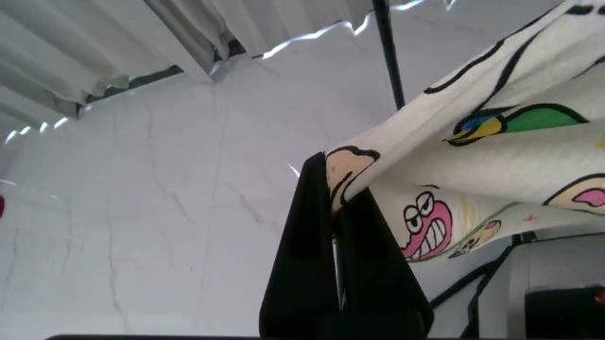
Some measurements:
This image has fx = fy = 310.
Could you estimate how far point 66,264 is from the camera? Roughly is fine. -> 5 ft.
distance point 19,47 and point 66,264
Roughly is fine. -> 4 ft.
Which sits in front relative to the camera, point 61,17 or point 205,288? -> Point 205,288.
Say the depth of point 19,47. Roughly is fine. -> 5 ft.
From where this photo was taken, how far away is point 117,61? Roughly is fine. -> 6 ft.
Need depth of point 573,261 from the camera. Roughly is fine. -> 2 ft.
How far are point 117,61 and point 205,288 from each other? Roughly is fine. -> 4 ft.
In this image, is point 248,167 over 2 ft away from the camera? (Y/N) -> Y.
